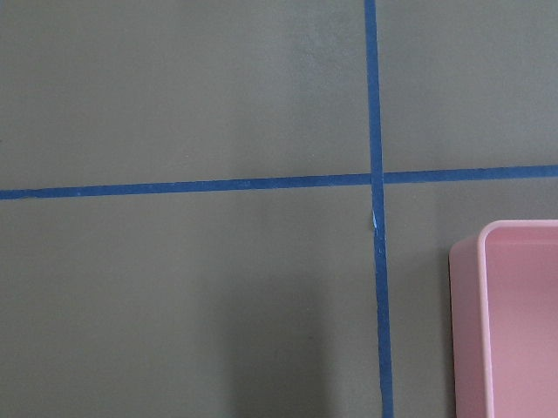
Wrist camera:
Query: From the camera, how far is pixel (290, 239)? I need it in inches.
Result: 14.4
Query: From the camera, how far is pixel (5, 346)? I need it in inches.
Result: 15.4
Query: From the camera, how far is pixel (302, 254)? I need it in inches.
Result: 14.2
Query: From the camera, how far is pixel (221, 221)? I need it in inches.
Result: 14.8
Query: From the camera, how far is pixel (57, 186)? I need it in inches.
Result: 15.9
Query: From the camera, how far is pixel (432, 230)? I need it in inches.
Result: 13.7
